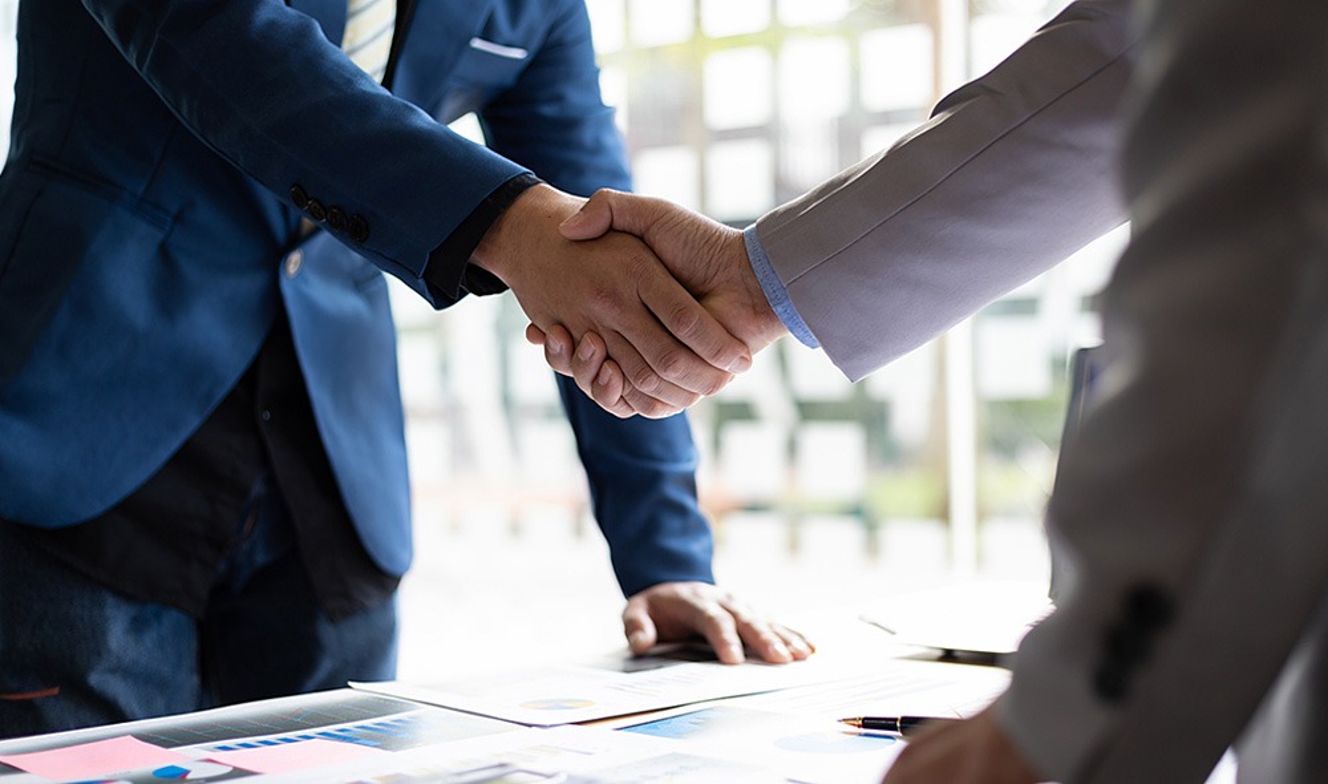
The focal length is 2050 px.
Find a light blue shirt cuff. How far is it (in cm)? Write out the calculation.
Pixel: (776, 290)
Endpoints: (744, 231), (809, 347)
Apparent size = √((809 − 744)² + (347 − 231)²) = 133 px
Actual size ≈ 9.0 cm
Depth = focal length × actual size ÷ apparent size = 2050 × 9.0 ÷ 133 = 138.7 cm
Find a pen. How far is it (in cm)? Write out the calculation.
Pixel: (894, 723)
Endpoints: (841, 722), (960, 719)
Apparent size = √((960 − 841)² + (722 − 719)²) = 119 px
Actual size ≈ 6.4 cm
Depth = focal length × actual size ÷ apparent size = 2050 × 6.4 ÷ 119 = 110.3 cm
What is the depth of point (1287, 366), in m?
0.760
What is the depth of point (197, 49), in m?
1.324
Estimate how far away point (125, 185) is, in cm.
136.7
